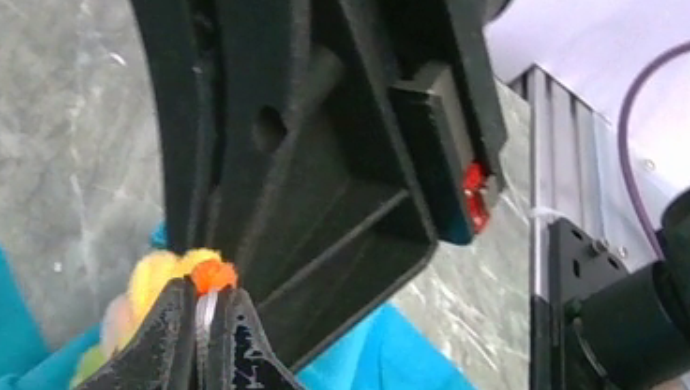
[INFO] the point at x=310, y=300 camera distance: 19 cm.
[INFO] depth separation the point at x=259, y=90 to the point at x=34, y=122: 17 cm.
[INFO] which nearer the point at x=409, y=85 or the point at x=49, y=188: The point at x=409, y=85.
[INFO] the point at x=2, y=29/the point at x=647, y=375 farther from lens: The point at x=647, y=375.
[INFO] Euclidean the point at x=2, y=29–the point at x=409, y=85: 25 cm.
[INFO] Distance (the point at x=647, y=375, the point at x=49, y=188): 34 cm.
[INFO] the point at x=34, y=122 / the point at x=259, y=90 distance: 21 cm.
